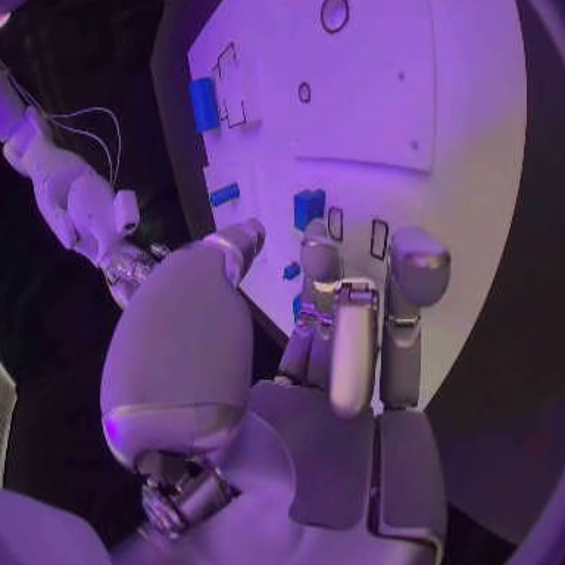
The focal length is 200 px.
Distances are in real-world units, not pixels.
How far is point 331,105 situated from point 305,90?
0.03 meters

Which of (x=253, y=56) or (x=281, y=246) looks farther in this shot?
(x=281, y=246)

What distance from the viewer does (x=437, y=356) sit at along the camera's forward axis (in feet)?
0.43

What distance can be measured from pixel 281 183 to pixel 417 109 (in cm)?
13.3

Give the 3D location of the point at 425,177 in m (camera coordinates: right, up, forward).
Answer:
(0.085, 0.048, 0.094)

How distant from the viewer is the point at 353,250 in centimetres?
15.2

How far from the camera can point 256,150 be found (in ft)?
0.65

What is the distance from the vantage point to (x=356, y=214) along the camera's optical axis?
138 mm

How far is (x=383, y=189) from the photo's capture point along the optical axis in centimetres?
11.7

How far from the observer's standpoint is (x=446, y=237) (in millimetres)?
98

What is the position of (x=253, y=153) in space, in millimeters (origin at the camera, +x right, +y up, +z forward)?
(-31, 115, 204)

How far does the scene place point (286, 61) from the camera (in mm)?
120

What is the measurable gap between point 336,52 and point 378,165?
0.217ft

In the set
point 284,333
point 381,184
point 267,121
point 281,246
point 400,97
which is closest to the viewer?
point 400,97

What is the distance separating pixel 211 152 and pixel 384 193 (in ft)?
0.89

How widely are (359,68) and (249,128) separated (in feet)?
0.46

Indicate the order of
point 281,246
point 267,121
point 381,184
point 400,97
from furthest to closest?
point 281,246 > point 267,121 > point 381,184 > point 400,97

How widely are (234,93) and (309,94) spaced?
0.09 meters

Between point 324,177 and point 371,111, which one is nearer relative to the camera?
point 371,111

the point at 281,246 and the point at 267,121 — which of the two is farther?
the point at 281,246

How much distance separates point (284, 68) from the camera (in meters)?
0.12

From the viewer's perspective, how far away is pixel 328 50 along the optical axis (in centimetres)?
9.5

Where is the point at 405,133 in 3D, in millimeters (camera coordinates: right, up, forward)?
(70, 65, 88)
